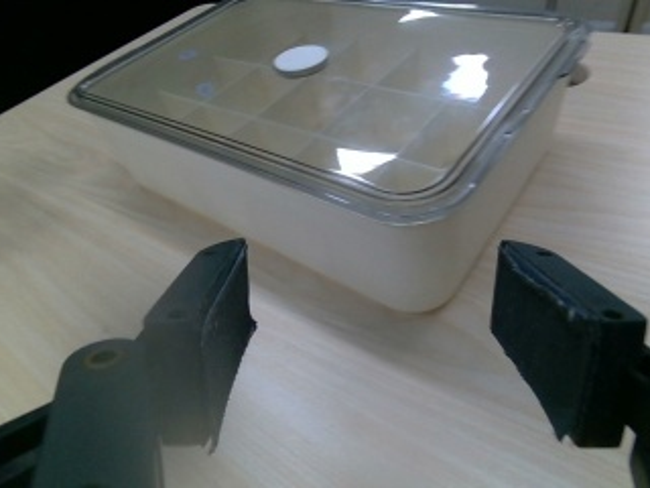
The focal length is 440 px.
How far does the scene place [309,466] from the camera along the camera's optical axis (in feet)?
0.624

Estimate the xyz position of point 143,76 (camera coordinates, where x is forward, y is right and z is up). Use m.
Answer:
(0.346, -0.142, 0.131)

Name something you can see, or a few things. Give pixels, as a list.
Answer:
- clear lid (330, 92)

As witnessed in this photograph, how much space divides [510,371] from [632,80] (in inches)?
10.88

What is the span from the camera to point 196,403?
73 mm

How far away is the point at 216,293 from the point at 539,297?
2.36 inches

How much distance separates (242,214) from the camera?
0.265 meters

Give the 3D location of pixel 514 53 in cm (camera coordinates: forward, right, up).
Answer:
(28.4, 12.4, 12.4)

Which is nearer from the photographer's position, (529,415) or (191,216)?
(529,415)

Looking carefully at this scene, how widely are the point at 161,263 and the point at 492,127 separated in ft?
0.723

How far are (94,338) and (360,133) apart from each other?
7.99 inches

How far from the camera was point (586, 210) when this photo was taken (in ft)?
0.841

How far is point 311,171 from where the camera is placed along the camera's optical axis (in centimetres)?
19.3

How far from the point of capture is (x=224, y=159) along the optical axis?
0.216 meters

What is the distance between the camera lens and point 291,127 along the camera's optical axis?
293 mm

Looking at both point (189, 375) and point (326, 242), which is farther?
point (326, 242)

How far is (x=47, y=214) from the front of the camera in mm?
363

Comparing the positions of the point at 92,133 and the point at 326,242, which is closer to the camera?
the point at 326,242
